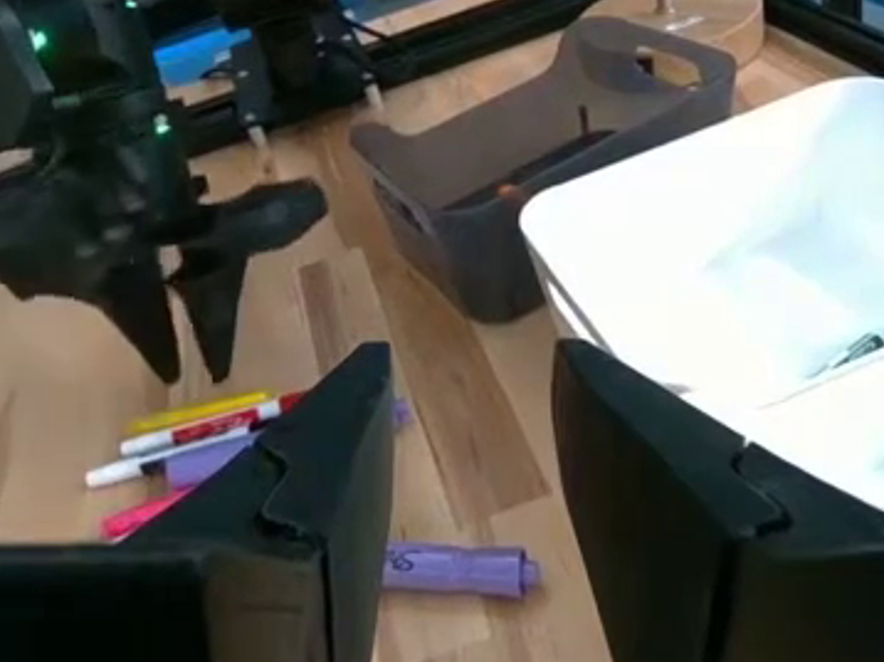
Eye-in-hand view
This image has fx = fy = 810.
Query: If the purple marker at (425, 566) were pushed toward the left edge of the photo, would it get horizontally farther from the red marker at (151, 443)?
A. no
B. yes
Result: A
Query: If the photo is trimmed a little at a time from the bottom, which of the purple marker at (425, 566) or the red marker at (151, 443) gets cut off first?
A. the red marker
B. the purple marker
Result: B
Query: Suppose the red marker at (151, 443) gets flicked horizontally so it leaves the picture as soon as possible. Does it go right or left?
A. left
B. right
Result: A
